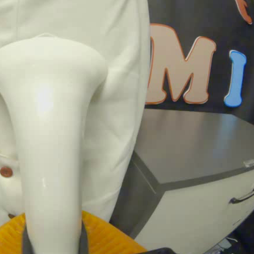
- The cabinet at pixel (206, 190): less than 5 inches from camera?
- no
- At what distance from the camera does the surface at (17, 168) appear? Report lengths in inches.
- 6.7 inches
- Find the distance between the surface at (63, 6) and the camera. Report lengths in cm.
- 14.8 centimetres
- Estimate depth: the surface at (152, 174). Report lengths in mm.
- 210 millimetres
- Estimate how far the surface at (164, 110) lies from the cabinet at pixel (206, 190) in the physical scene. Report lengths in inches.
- 12.4 inches
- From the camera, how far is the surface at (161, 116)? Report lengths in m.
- 0.463 metres
